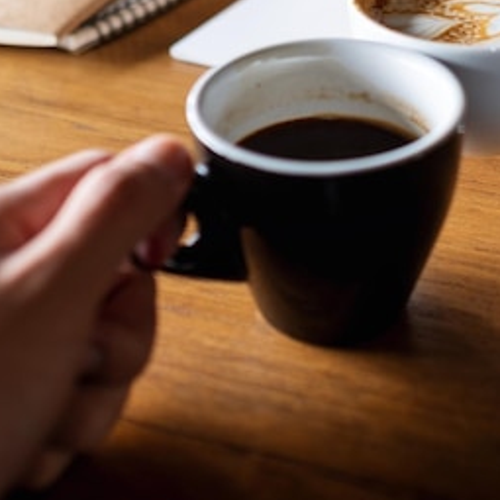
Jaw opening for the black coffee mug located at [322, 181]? 8 cm
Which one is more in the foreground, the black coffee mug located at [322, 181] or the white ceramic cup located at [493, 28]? the black coffee mug
